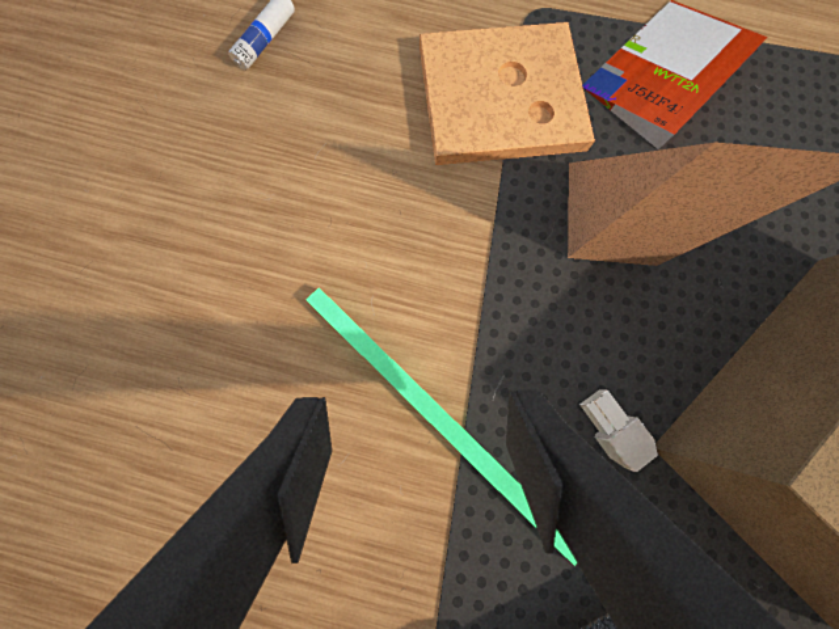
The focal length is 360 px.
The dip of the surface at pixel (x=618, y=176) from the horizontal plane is 90°.
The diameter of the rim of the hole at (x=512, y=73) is 1.5 cm.
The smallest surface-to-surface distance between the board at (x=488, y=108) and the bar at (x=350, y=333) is 8.5 cm.
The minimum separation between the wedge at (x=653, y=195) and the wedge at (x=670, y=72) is 1.3 cm.
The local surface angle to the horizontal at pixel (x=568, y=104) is 0°.
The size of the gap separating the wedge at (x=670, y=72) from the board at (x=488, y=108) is 0.4 cm.
